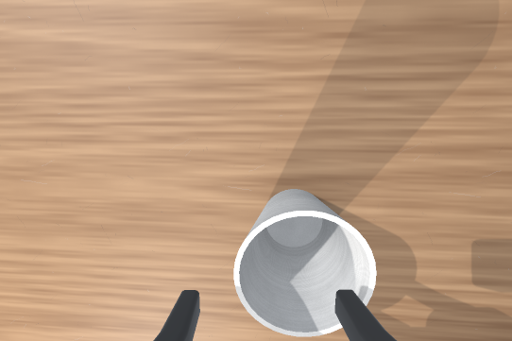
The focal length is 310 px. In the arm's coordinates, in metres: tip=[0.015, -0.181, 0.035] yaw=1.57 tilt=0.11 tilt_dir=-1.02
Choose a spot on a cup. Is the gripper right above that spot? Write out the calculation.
Cup: at (301, 265)
Going straight down, the gripper lands at: (271, 221)
Offset right in the picture ≈ 0.024 m
Offset up in the picture ≈ -0.025 m
Picture right, in the arm's axes = (cos(yaw), sin(yaw)) = (cos(1.57), sin(1.57)) = (0.001, 1.000)
Picture up, in the arm's axes = (-sin(yaw), cos(yaw)) = (-1.000, 0.001)
Move = offset right × picture right + offset up × picture up = 0.024 × (0.001, 1.000) + (-0.025) × (-1.000, 0.001) = (0.025, 0.024) m
Goal = tip + move = (0.015, -0.181) + (0.025, 0.024) = (0.040, -0.157) m
Length of the move = √(0.025² + 0.024²) = 0.035 m
Lined up (within 0.02 m)? 0.035 ≥ 0.02, so no
